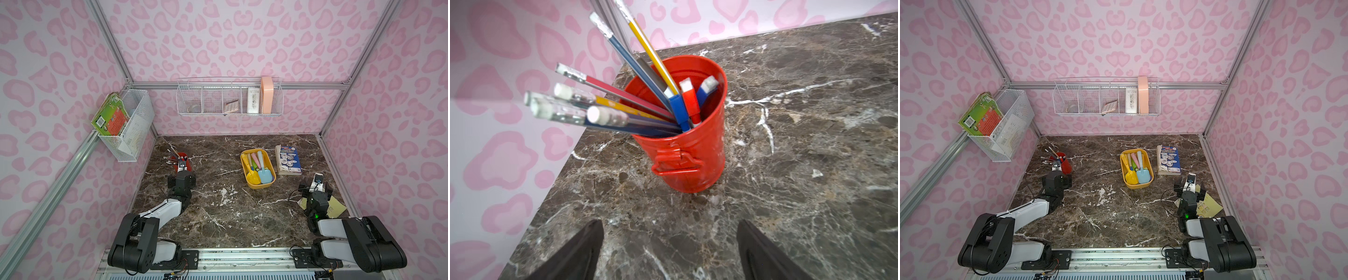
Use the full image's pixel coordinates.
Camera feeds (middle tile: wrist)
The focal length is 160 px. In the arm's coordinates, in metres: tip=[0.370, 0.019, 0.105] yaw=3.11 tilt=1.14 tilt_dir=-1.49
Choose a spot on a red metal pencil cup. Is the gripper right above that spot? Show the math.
Red metal pencil cup: at (692, 165)
Spot straight below the gripper: (688, 245)
Error right in the image ≈ 0.018 m
Error up in the image ≈ 0.046 m
Image right, in the arm's axes = (cos(yaw), sin(yaw)) = (cos(3.11), sin(3.11)) = (-1.000, 0.032)
Image up, in the arm's axes = (-sin(yaw), cos(yaw)) = (-0.032, -1.000)
Move = error right × image right + error up × image up = 0.018 × (-1.000, 0.032) + 0.046 × (-0.032, -1.000) = (-0.019, -0.045) m
Target = tip + move = (0.370, 0.019) + (-0.019, -0.045) = (0.351, -0.026) m
Length of the move = √((-0.019)² + (-0.045)²) = 0.049 m
Lined up (within 0.02 m)? 0.049 ≥ 0.02, so no
